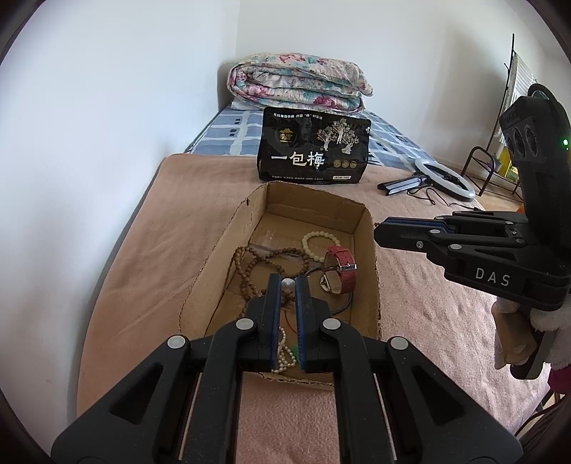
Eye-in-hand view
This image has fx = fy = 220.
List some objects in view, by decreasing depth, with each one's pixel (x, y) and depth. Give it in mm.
- folded floral quilt: [297, 80]; 908 mm
- white ring light: [465, 190]; 510 mm
- black snack bag: [297, 146]; 411 mm
- cardboard box: [276, 215]; 365 mm
- brown bead necklace: [248, 290]; 256 mm
- red watch: [339, 266]; 232 mm
- white pearl bracelet: [283, 365]; 187 mm

